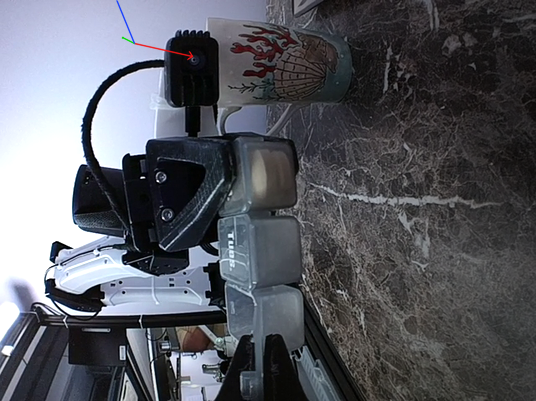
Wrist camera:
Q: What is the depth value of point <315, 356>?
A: 0.387 m
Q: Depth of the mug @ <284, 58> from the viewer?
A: 0.229 m
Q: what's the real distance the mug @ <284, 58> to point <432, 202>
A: 0.168 m
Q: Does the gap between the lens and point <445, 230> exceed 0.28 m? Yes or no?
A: no
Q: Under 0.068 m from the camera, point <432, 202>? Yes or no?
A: no
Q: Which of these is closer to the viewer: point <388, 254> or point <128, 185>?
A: point <128, 185>
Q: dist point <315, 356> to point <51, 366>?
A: 4.282 m
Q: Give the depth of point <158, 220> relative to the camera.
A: 0.156 m
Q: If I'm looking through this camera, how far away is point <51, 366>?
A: 2.747 m
